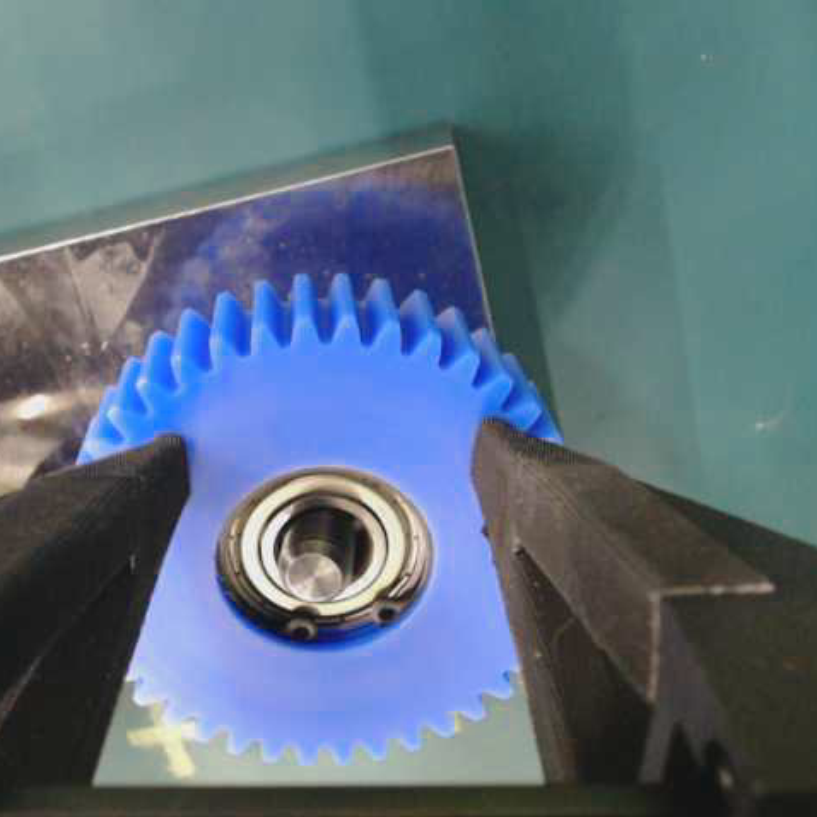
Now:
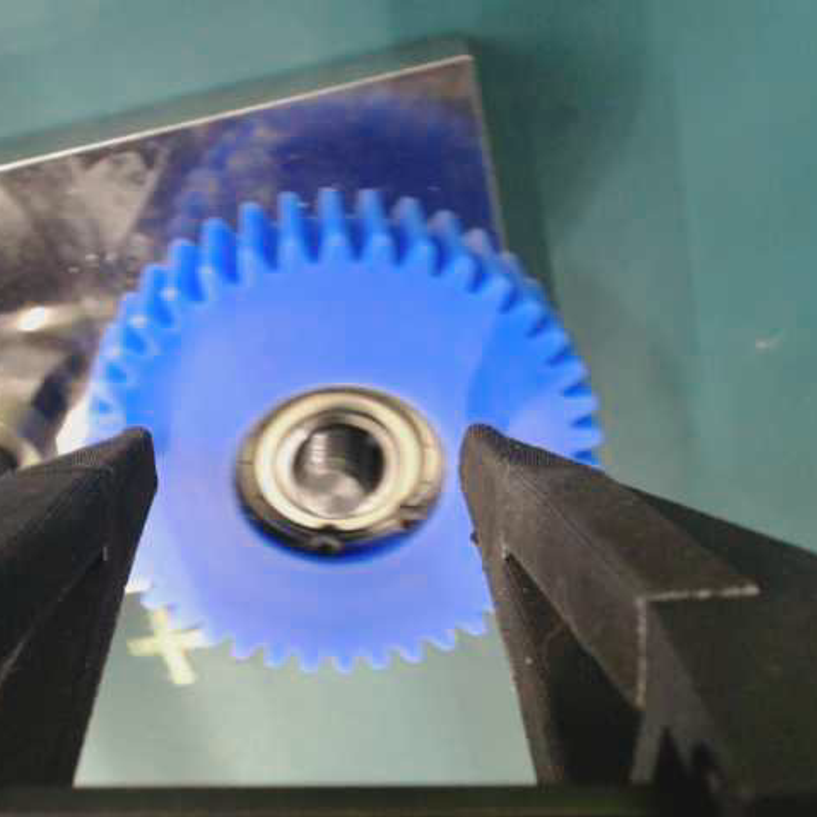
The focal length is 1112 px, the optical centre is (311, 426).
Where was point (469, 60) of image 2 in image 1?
[452, 150]
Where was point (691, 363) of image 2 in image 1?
[689, 443]
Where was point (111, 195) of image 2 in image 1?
[106, 285]
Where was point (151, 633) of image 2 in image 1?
[150, 723]
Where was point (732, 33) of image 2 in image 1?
[714, 119]
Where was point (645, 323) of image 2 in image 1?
[640, 404]
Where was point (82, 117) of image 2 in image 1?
[79, 209]
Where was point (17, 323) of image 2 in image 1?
[14, 411]
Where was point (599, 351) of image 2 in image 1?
[595, 432]
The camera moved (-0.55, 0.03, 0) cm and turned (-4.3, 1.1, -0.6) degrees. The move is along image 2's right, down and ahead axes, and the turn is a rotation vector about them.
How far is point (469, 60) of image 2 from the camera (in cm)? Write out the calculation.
In image 1: (452, 150)
Lens distortion: small
Without the rotation = (452, 150) rotated by (4.3, -1.1, 0.6) degrees = (437, 62)
Disparity in x = 437 − 469 = -32 px
Pixels from centre = 437 − 311 = 126 px
Depth = (focal length × move right − pixels from centre × move ahead) / disparity = (1112 × (-0.55) − 126 × 0) / (-32) = (-611.6 − 0) / (-32) = -611.6 / (-32) = 19.1 cm
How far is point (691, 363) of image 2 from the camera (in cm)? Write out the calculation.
In image 1: (689, 443)
Lens distortion: small
Without the rotation = (689, 443) rotated by (4.3, -1.1, 0.6) degrees = (666, 363)
Disparity in x = 666 − 691 = -25 px
Pixels from centre = 666 − 311 = 355 px
Depth = (focal length × move right − pixels from centre × move ahead) / disparity = (1112 × (-0.55) − 355 × 0) / (-25) = (-611.6 − 0) / (-25) = -611.6 / (-25) = 24.5 cm
